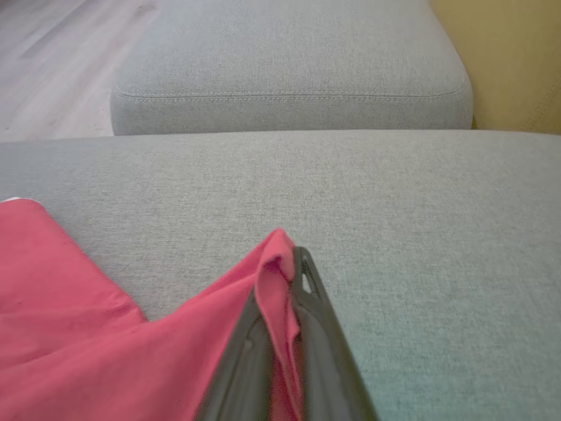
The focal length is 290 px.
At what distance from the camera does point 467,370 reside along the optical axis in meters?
0.141

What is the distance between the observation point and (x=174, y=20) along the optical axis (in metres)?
0.512

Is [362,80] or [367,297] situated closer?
[367,297]

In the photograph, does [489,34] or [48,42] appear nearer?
[489,34]

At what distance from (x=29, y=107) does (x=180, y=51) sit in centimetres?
99.8

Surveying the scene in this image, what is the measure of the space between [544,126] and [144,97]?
55.8cm

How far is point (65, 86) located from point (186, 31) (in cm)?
96.6

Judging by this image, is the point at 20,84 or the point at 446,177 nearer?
the point at 446,177

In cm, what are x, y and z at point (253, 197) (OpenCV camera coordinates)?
(-2.1, -0.9, 22.5)

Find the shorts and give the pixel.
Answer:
(86, 338)

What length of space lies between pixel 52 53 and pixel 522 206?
1785mm

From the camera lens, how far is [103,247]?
199 millimetres

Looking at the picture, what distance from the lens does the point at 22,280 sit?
0.546ft

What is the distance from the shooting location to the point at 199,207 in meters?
0.220

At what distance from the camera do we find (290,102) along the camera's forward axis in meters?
0.408

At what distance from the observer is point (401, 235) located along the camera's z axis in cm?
19.6

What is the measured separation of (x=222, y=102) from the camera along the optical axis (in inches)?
16.42

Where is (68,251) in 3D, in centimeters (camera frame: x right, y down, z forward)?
(-13.6, 2.6, 18.2)
